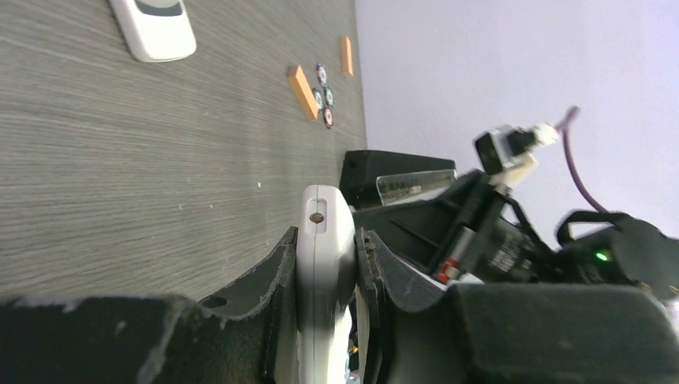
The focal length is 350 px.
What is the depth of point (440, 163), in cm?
60.5
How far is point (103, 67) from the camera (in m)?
0.20
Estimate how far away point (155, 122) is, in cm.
23.8
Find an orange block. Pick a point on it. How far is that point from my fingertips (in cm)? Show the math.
Where the fingertips would meet: pixel (331, 235), depth ≈ 14.9 cm
Orange block: pixel (298, 82), depth ≈ 45.0 cm
Ahead = object depth − fingertip depth = 45.0 − 14.9 = 30.1 cm
Right of the fingertips ≈ -5.0 cm
Down from the fingertips ≈ -16.3 cm
Total distance = √(ahead² + right² + down²) = √(30.1² + (-5.0)² + (-16.3)²) = 34.6 cm
